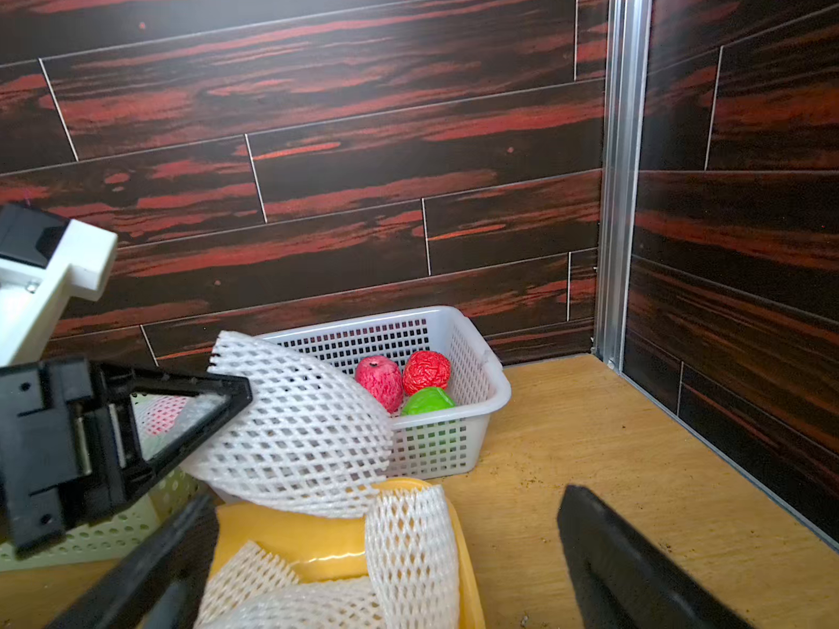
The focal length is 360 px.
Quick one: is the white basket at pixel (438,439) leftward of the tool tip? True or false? False.
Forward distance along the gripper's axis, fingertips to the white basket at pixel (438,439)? 0.200 m.
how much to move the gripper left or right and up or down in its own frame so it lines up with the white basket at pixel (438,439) Right 0.053 m / down 0.182 m.
